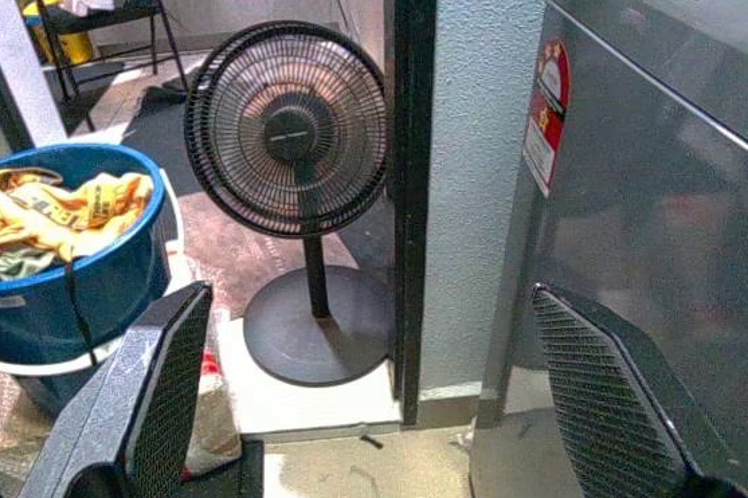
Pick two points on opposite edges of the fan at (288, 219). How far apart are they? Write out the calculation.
True size: about 60.5 cm
Edges: (282, 21), (293, 381)
Apparent size = sqrt((293 - 282)^2 + (381 - 21)^2) = 360 px
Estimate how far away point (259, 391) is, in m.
0.974
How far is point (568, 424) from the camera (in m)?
0.100
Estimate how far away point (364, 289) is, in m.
1.134
